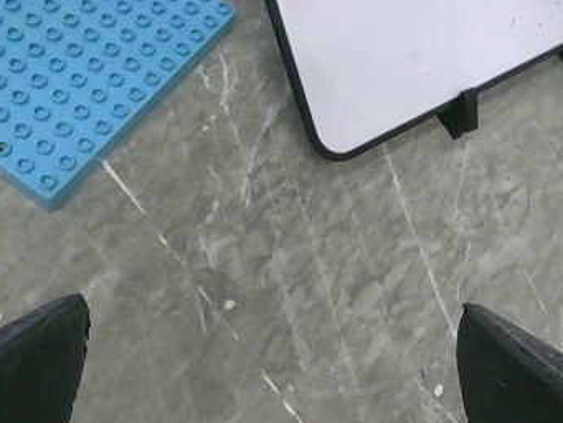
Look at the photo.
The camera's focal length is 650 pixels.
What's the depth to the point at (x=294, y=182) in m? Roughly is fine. 0.43 m
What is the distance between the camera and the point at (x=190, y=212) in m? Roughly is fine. 0.41 m
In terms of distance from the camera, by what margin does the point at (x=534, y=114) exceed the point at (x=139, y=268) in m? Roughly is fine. 0.14 m
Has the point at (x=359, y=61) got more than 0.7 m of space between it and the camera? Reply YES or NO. NO
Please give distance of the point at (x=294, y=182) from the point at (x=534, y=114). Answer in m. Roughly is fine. 0.22 m
